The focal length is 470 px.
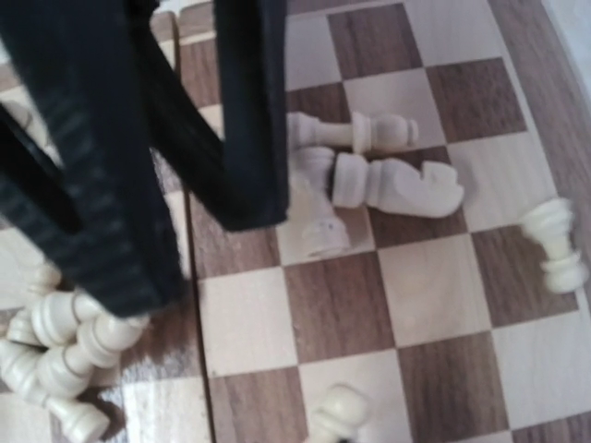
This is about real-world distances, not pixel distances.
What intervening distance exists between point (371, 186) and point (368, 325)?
4.1 cm

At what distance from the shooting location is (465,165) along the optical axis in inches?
5.84

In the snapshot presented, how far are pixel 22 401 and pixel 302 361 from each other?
101 millimetres

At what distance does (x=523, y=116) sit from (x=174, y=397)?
148 mm

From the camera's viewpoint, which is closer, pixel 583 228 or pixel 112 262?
pixel 112 262

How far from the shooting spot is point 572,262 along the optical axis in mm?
128

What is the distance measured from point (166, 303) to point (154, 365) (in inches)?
3.48

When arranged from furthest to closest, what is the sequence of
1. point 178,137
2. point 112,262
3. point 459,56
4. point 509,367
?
point 459,56 > point 509,367 > point 178,137 > point 112,262

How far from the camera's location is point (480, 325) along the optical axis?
0.14 metres

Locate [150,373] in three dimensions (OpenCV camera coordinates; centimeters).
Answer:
(-4.5, 4.9, 14.4)

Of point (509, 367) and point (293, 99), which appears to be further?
point (293, 99)

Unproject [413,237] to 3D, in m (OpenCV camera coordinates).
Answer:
(0.038, 0.005, 0.144)

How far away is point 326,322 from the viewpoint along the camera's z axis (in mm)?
141

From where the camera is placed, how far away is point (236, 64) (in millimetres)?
87

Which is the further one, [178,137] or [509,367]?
[509,367]

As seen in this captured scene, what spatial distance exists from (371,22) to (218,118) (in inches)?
2.66

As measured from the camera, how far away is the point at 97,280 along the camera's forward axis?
6.8 centimetres

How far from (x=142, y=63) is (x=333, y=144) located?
0.07 m

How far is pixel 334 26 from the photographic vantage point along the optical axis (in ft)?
0.55

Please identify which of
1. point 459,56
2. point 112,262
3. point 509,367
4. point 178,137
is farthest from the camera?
point 459,56

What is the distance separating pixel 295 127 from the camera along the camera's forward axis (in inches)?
5.64

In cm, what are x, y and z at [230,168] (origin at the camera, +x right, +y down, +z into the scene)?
(-1.3, -1.1, 9.8)

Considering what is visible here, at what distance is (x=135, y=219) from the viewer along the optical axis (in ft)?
0.20
